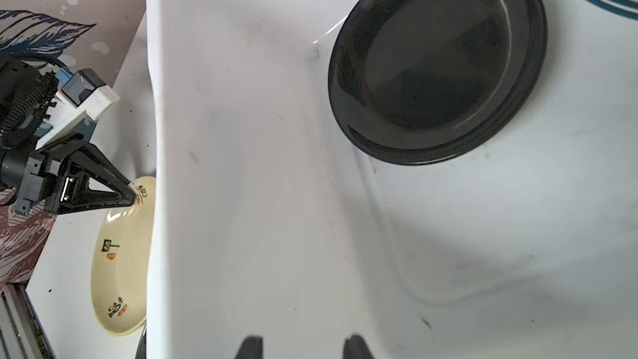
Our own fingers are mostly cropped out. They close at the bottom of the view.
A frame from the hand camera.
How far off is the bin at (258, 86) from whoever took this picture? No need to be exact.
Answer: 30 centimeters
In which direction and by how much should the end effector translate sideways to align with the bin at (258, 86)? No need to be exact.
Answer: left: 3 centimeters
